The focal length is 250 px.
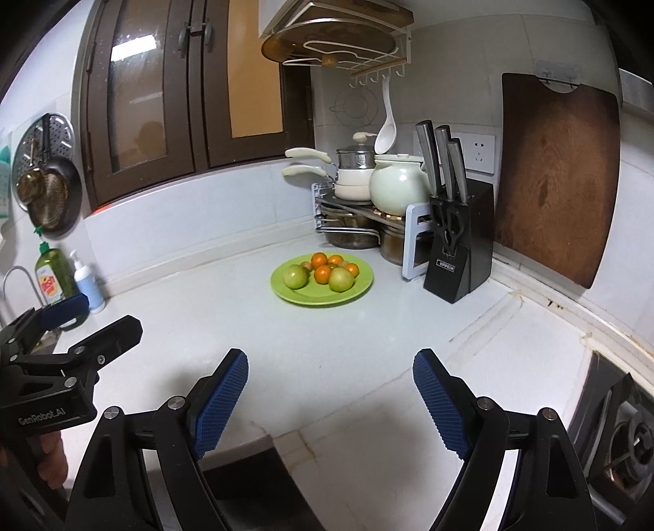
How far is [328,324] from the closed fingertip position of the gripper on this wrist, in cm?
30.3

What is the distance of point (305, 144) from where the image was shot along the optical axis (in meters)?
0.75

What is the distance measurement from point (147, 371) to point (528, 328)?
2.271ft

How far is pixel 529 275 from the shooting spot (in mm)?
441

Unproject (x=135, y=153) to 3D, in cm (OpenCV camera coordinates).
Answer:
(-56.7, -37.2, 49.8)

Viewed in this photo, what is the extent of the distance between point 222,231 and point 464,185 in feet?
2.06

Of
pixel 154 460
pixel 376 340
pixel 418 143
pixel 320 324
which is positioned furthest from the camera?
pixel 418 143

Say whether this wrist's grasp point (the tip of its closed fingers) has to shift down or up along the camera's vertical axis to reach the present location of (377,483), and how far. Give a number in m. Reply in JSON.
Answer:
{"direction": "down", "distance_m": 0.173}

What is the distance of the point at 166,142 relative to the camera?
53.3cm

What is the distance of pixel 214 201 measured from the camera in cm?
63.1

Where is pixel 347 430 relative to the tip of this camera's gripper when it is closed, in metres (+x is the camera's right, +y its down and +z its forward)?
(0.018, 0.138, 0.128)

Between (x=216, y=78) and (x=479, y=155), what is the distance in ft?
2.46

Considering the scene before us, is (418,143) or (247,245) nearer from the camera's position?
(418,143)

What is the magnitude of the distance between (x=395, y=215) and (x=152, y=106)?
29.62 inches

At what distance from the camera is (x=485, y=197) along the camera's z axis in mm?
374

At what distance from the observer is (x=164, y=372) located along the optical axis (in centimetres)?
32.9

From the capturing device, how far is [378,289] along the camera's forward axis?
0.52 m

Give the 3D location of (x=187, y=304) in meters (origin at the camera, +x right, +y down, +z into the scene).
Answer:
(-0.321, 0.053, 0.499)

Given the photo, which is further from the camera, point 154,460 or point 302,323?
point 302,323

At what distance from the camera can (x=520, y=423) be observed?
60 millimetres

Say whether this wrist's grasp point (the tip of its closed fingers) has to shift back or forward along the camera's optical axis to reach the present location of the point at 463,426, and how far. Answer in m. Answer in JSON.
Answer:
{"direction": "back", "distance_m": 0.065}

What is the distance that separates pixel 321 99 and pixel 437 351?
2.517ft

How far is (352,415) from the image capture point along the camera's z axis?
10.84 inches

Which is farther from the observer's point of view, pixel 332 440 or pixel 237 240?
pixel 237 240

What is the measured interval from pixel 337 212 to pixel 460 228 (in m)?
0.35

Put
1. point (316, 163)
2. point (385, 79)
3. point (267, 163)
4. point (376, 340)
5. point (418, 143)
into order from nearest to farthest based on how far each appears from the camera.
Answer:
point (376, 340), point (385, 79), point (418, 143), point (267, 163), point (316, 163)

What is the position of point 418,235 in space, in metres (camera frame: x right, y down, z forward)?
(0.184, -0.094, 0.498)
